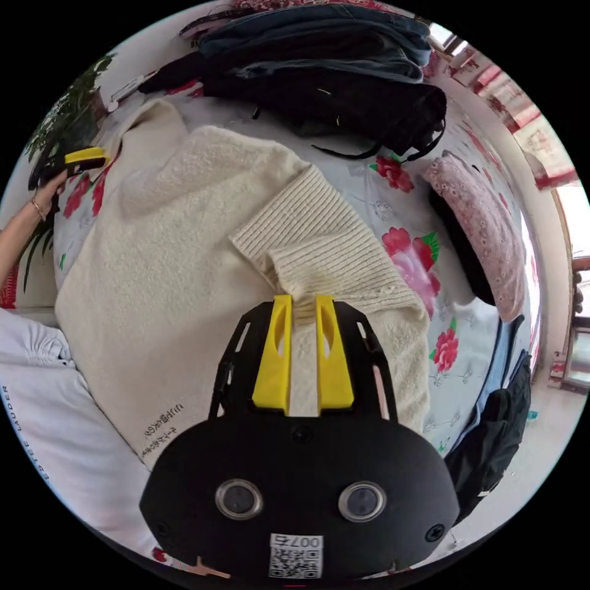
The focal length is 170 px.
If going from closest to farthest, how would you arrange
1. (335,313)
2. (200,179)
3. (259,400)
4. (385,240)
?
(259,400) < (335,313) < (200,179) < (385,240)

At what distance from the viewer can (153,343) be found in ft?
0.531

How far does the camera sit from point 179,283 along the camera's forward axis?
15.7 centimetres

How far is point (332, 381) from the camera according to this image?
0.213ft

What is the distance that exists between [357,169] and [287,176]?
0.117m

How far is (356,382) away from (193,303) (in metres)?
0.164

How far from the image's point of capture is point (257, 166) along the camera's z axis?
16.1 cm

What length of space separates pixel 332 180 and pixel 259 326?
0.208 meters

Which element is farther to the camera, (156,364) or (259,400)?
(156,364)

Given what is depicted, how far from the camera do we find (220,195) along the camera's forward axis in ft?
0.516

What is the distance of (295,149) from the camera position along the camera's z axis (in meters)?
0.184

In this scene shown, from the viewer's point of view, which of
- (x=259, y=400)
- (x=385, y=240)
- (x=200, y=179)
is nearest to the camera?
(x=259, y=400)

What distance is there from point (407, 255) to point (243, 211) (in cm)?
21.7

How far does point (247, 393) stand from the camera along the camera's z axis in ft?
0.203

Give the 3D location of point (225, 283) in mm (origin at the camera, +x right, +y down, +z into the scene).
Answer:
(-69, -18, 161)

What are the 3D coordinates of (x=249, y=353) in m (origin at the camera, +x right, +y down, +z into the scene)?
(-0.022, 0.024, 0.078)

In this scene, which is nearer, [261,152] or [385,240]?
[261,152]

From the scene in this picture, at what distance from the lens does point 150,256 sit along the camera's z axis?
147mm

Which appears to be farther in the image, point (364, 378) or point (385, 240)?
point (385, 240)

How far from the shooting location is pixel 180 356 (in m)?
0.167

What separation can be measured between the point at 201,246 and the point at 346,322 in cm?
15.5

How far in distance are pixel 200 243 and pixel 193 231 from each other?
0.016m

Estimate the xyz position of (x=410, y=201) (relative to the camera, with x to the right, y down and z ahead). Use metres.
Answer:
(0.181, -0.159, 0.210)
